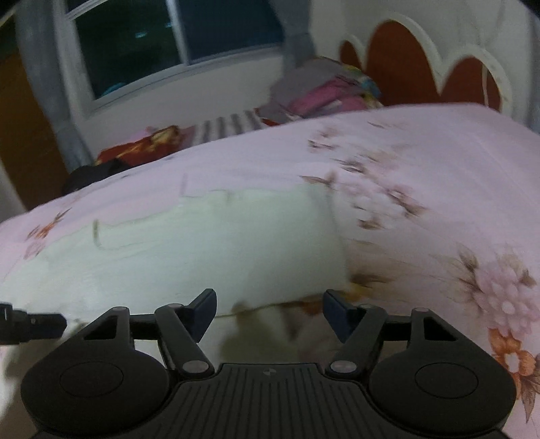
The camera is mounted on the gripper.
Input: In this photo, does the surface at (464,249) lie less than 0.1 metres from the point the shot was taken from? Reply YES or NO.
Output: NO
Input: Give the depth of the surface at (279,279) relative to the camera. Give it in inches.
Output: It's roughly 8.0 inches from the lens.
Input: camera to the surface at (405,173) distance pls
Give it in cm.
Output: 29.2 centimetres.
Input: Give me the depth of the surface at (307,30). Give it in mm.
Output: About 1353 millimetres.
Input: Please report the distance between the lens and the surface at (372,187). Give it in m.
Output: Its depth is about 0.284 metres.
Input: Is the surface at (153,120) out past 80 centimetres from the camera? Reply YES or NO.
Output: YES
